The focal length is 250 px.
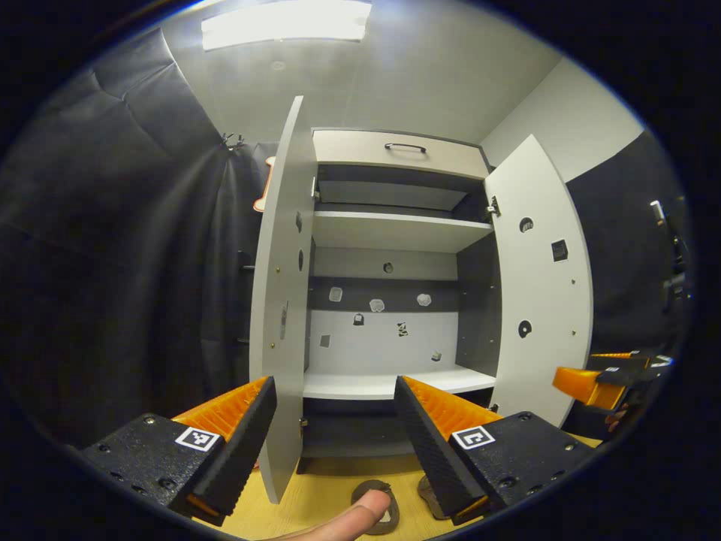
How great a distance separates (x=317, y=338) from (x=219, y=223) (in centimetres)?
61.2

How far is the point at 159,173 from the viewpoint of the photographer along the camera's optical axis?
0.434 meters

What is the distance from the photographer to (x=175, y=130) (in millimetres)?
443

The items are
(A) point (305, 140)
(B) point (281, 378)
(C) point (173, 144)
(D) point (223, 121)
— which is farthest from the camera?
(D) point (223, 121)

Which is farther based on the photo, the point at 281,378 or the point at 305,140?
the point at 305,140

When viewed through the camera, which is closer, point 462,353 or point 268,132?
point 462,353

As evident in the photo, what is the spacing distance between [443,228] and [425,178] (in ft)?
0.554

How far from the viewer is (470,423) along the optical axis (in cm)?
8.0

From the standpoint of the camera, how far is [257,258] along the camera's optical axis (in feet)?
0.729

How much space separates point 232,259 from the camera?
79.6 cm

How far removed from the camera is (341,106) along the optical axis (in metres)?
1.531

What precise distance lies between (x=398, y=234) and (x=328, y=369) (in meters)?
0.497

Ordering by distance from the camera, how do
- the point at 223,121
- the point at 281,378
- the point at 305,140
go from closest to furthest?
the point at 281,378, the point at 305,140, the point at 223,121

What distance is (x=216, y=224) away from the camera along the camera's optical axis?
0.785 meters

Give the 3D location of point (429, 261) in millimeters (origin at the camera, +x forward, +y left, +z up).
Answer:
(773, -231, 36)

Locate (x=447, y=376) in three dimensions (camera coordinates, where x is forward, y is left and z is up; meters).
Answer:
(0.574, -0.247, -0.325)

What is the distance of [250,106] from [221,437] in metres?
2.269

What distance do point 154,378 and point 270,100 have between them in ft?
7.017

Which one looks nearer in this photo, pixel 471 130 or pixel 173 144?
pixel 173 144

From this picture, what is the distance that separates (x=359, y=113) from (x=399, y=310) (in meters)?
1.866

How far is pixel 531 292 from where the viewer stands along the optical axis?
1.278ft

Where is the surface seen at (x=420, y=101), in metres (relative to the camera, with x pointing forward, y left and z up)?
(1.437, -0.535, 1.536)

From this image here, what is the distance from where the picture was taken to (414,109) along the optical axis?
1.535 meters
